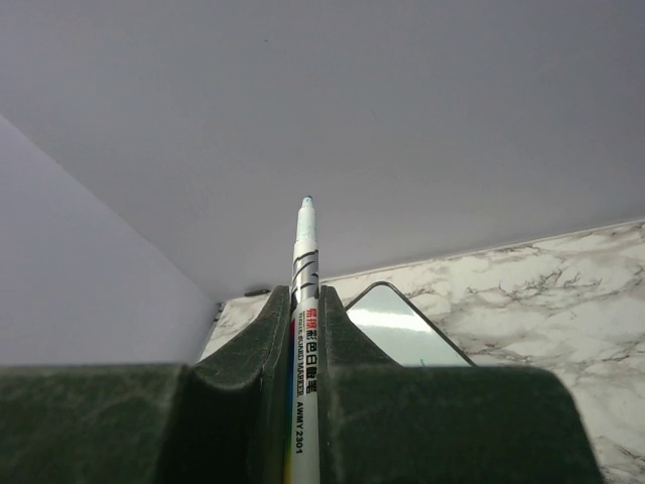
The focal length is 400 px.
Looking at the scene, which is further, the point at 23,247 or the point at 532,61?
the point at 23,247

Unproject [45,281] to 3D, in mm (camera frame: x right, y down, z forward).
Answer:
(-544, 73, 762)

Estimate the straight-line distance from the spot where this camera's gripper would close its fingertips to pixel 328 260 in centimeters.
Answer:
73.5

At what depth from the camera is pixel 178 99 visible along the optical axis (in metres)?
0.664

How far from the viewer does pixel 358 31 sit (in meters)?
0.527

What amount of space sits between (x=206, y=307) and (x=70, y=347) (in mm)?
363

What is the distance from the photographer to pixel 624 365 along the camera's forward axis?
49.7 cm

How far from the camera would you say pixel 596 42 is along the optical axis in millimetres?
477

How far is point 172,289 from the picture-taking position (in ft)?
3.309

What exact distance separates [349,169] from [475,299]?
0.313m

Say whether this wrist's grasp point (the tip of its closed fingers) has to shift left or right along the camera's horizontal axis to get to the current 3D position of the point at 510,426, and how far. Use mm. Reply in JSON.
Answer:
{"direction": "right", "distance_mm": 21}

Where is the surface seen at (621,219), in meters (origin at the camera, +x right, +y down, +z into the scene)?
(0.485, -0.041, 0.640)

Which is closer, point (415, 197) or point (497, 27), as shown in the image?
point (497, 27)

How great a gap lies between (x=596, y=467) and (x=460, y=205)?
2.312 ft

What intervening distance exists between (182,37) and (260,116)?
0.521 ft

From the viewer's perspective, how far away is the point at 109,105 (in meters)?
0.705

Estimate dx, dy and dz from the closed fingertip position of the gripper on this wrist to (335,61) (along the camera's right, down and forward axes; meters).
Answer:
(0.020, -0.281, 0.413)

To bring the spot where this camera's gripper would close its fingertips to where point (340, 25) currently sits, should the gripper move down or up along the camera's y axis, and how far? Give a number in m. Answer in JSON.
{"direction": "up", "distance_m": 0.312}

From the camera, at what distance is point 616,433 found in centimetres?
45.4

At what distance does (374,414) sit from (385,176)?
2.208 ft

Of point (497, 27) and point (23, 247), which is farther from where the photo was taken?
point (23, 247)

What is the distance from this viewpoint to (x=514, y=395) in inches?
1.33

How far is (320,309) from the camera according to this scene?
124 millimetres

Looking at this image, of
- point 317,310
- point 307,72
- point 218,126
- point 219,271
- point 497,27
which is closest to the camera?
point 317,310

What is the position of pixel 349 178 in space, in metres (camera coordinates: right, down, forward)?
(0.043, -0.117, 0.709)

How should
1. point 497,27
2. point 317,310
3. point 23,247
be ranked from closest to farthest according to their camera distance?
point 317,310 < point 497,27 < point 23,247

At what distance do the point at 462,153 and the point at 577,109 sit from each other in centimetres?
16.2
